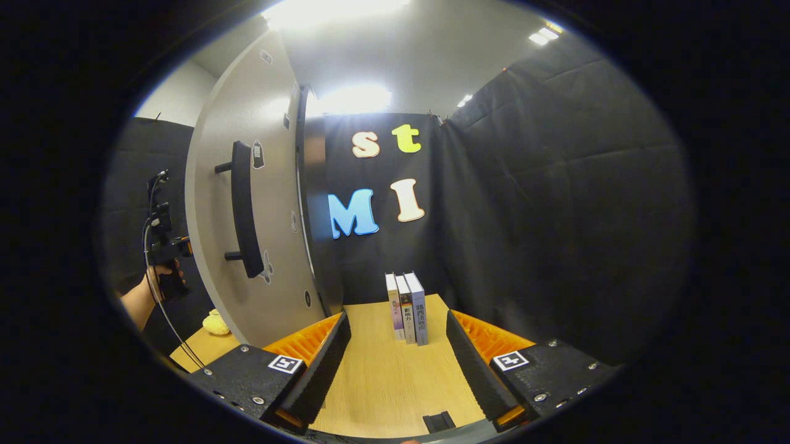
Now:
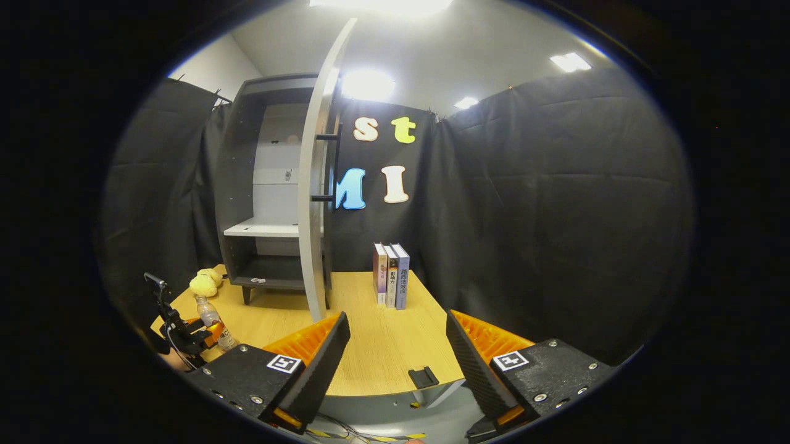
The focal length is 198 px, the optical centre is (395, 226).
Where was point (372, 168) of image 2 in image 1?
[380, 186]
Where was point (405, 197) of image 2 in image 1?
[420, 213]
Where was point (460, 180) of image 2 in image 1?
[478, 184]
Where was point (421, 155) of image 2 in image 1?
[431, 163]
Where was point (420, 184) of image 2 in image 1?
[435, 194]
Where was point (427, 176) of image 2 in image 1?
[441, 184]
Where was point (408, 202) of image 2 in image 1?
[426, 217]
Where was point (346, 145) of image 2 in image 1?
[346, 166]
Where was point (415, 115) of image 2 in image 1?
[416, 121]
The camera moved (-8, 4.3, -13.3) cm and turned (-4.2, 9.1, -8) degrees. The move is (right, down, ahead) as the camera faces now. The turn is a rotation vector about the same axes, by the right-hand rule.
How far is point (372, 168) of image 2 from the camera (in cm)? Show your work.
Same point in image 1: (380, 186)
Lens distortion: too large to triangulate
Depth: about 130.4 cm
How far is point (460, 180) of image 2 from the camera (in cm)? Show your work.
Same point in image 1: (478, 184)
Lens distortion: too large to triangulate
Depth: about 114.7 cm
